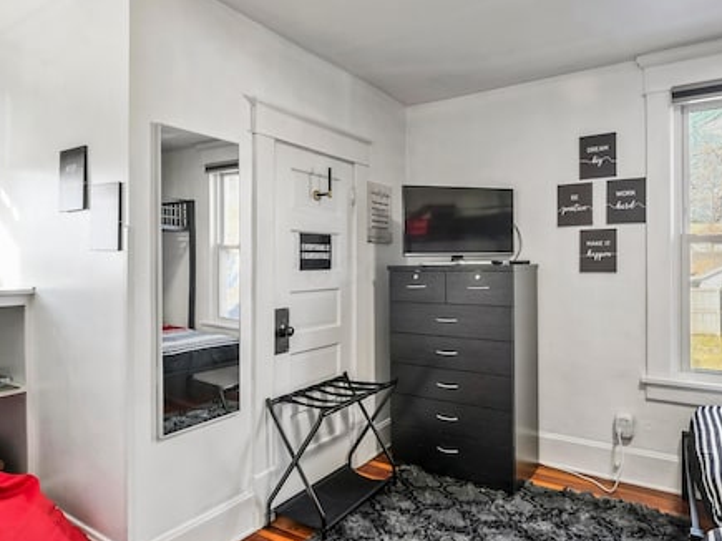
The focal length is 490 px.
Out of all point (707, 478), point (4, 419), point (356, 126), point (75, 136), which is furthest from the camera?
point (356, 126)

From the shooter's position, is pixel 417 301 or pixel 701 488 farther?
pixel 417 301

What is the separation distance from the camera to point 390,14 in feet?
7.81

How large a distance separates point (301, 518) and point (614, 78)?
3024 millimetres

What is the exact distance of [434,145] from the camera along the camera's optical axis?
3.56 metres

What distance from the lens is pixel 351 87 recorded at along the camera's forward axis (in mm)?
3127

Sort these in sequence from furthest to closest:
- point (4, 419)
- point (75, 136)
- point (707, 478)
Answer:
point (4, 419)
point (75, 136)
point (707, 478)

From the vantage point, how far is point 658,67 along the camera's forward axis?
2646mm

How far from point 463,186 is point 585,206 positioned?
0.80 metres

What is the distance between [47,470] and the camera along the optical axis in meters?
2.43

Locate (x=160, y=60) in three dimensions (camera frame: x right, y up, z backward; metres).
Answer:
(-0.81, 0.86, -2.10)

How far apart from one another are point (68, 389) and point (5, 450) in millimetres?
707

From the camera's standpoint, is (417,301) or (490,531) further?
(417,301)

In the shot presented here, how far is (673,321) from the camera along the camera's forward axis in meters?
2.66

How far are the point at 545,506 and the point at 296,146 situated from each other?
2.35 metres

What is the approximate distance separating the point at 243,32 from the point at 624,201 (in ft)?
7.53

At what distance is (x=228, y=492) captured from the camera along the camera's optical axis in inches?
93.7

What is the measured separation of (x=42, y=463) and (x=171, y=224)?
1.32 meters

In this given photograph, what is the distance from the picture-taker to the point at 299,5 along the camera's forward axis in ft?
7.70

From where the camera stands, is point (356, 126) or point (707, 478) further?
point (356, 126)

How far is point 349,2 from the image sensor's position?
2295 mm

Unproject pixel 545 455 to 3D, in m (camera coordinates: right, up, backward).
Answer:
(1.20, -1.20, -3.07)

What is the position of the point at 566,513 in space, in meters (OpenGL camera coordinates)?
(1.07, -1.25, -2.43)
